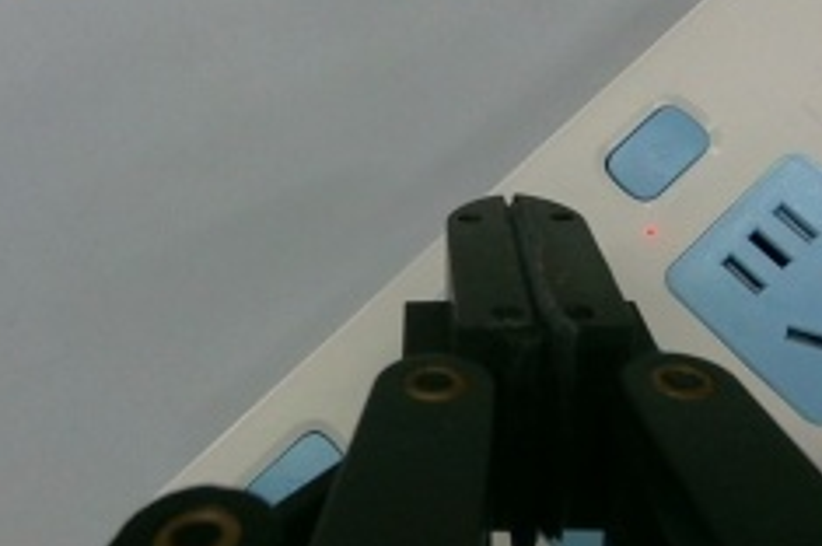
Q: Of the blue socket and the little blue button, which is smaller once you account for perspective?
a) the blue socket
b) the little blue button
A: b
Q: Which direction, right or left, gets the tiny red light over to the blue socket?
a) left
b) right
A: b
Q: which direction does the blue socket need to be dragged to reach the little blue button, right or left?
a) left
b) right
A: a
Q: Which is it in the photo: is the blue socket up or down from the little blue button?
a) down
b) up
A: a
